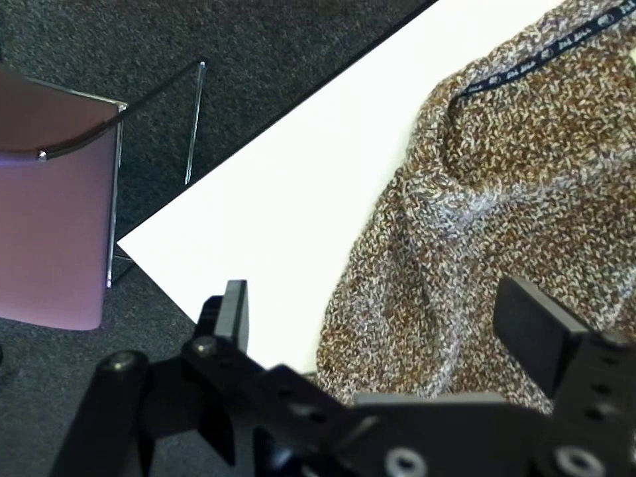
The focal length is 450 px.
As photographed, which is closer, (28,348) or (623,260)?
(623,260)

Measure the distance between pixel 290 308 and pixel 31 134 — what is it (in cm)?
32.3

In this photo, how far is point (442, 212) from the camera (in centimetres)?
31.7

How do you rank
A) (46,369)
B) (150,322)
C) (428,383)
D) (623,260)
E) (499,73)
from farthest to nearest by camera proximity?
1. (46,369)
2. (150,322)
3. (428,383)
4. (623,260)
5. (499,73)

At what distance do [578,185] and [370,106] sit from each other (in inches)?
6.09

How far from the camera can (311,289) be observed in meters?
0.393

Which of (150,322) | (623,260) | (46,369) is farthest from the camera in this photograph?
(46,369)

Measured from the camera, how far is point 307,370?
435 millimetres

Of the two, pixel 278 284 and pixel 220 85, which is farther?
pixel 220 85

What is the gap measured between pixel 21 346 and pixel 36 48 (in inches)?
37.02

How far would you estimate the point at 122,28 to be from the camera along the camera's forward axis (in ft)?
3.196

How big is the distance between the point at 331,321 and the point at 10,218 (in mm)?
592

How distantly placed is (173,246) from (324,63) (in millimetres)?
757

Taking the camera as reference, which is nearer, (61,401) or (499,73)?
(499,73)

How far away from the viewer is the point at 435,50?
0.311 m

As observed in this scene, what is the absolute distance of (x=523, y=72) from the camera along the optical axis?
1.037 ft

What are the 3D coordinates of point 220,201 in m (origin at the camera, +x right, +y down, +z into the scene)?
(-0.078, -0.030, 0.359)

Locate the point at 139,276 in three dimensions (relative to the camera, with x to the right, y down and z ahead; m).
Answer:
(-0.515, 0.110, 1.270)

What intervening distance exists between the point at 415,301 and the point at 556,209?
122 mm

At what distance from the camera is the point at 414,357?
39.5 cm

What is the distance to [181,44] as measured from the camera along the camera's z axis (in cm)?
98.9

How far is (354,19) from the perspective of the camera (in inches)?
38.16

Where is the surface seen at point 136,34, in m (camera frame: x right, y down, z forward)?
(-0.406, -0.455, 0.980)
